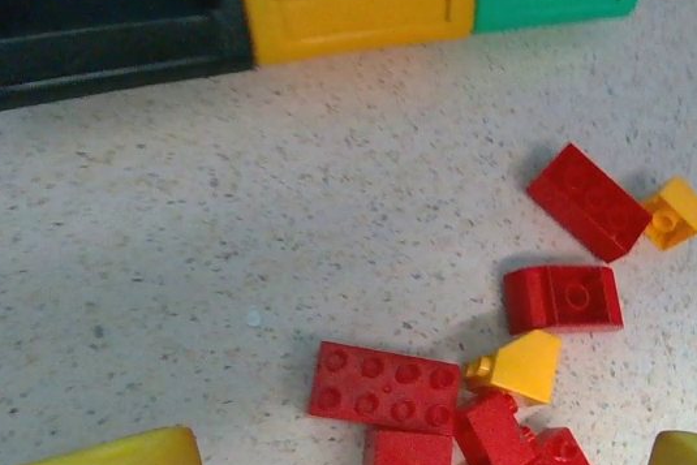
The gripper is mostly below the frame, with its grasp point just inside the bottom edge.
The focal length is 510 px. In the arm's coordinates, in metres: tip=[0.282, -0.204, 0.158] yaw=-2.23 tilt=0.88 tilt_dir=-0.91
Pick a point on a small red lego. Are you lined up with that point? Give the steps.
Small red lego: pixel (605, 219)
Going straight down, the gripper lands at: (330, 462)
Gap right in the picture: about 0.136 m
Gap up in the picture: about 0.125 m
Picture right, in the arm's axes = (cos(yaw), sin(yaw)) = (cos(-2.23), sin(-2.23)) = (-0.612, -0.790)
Picture up, in the arm's axes = (-sin(yaw), cos(yaw)) = (0.790, -0.612)
Move = gap right * picture right + gap up * picture up = 0.136 * (-0.612, -0.790) + 0.125 * (0.790, -0.612) = (0.016, -0.184) m
Target = tip + move = (0.282, -0.204) + (0.016, -0.184) = (0.298, -0.388) m
Length of the move = sqrt(0.016^2 + (-0.184)^2) = 0.185 m
Lined up (within 0.02 m)? 0.185 >= 0.02, so no
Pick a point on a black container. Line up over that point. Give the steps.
Black container: pixel (81, 38)
Going straight down, the gripper lands at: (330, 462)
Gap right in the picture: about -0.121 m
Gap up in the picture: about 0.164 m
Picture right, in the arm's axes = (cos(yaw), sin(yaw)) = (cos(-2.23), sin(-2.23)) = (-0.612, -0.790)
Picture up, in the arm's axes = (-sin(yaw), cos(yaw)) = (0.790, -0.612)
Move = gap right * picture right + gap up * picture up = -0.121 * (-0.612, -0.790) + 0.164 * (0.790, -0.612) = (0.204, -0.005) m
Target = tip + move = (0.282, -0.204) + (0.204, -0.005) = (0.486, -0.209) m
Length of the move = sqrt(0.204^2 + (-0.005)^2) = 0.204 m
Lined up already (within 0.02 m)? 0.204 >= 0.02, so no
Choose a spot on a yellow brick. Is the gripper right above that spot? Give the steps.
Yellow brick: pixel (680, 212)
Going straight down, the gripper lands at: (330, 462)
Gap right in the picture: about 0.178 m
Gap up in the picture: about 0.129 m
Picture right, in the arm's axes = (cos(yaw), sin(yaw)) = (cos(-2.23), sin(-2.23)) = (-0.612, -0.790)
Picture up, in the arm's axes = (-sin(yaw), cos(yaw)) = (0.790, -0.612)
Move = gap right * picture right + gap up * picture up = 0.178 * (-0.612, -0.790) + 0.129 * (0.790, -0.612) = (-0.007, -0.220) m
Target = tip + move = (0.282, -0.204) + (-0.007, -0.220) = (0.275, -0.424) m
Length of the move = sqrt((-0.007)^2 + (-0.220)^2) = 0.220 m
Lined up (within 0.02 m)? 0.220 >= 0.02, so no
